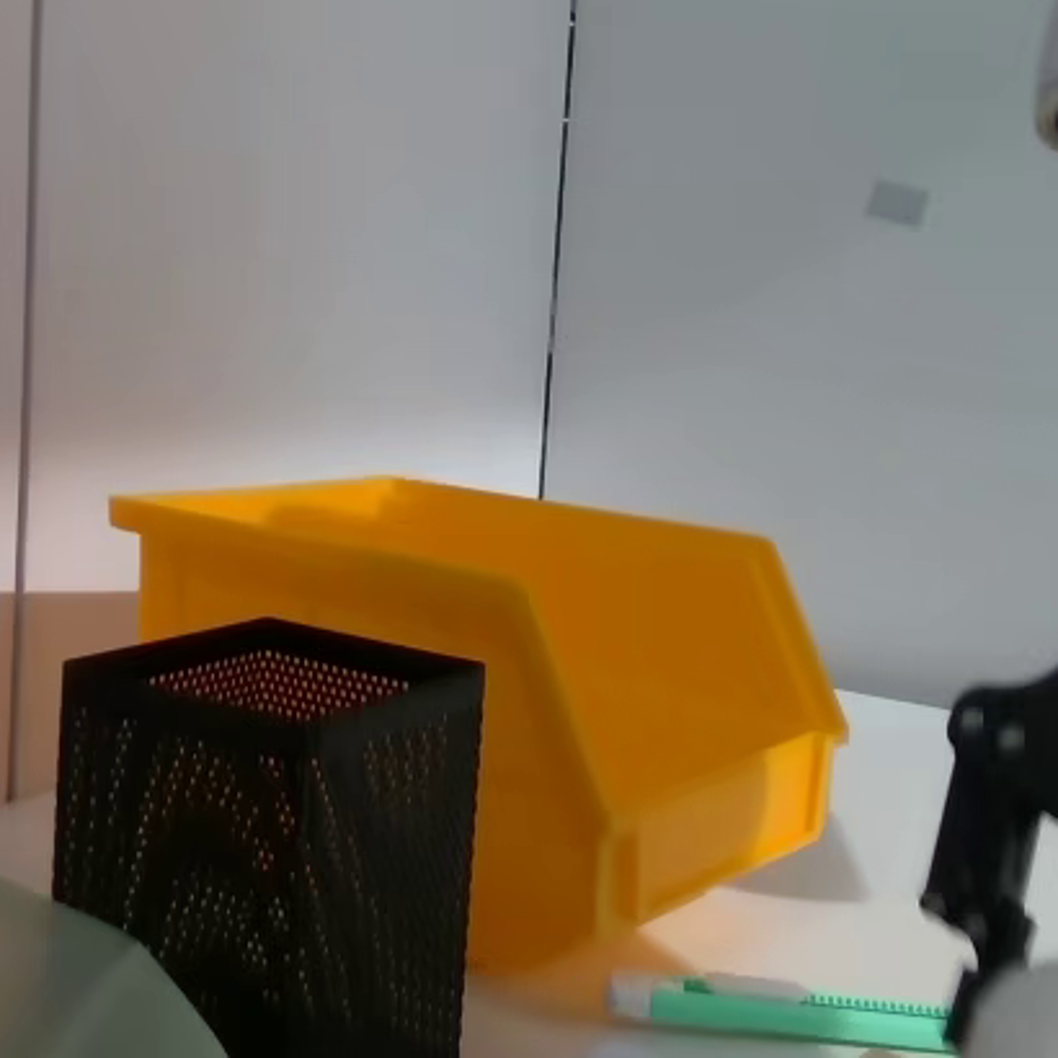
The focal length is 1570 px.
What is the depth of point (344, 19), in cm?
71.6
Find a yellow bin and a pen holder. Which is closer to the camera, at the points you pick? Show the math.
Yellow bin: pixel (664, 723), depth ≈ 55.2 cm
Pen holder: pixel (269, 780), depth ≈ 33.1 cm
Compare the depths: 33.1 < 55.2
Answer: pen holder
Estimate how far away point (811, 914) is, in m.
0.522
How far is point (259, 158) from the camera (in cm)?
67.1
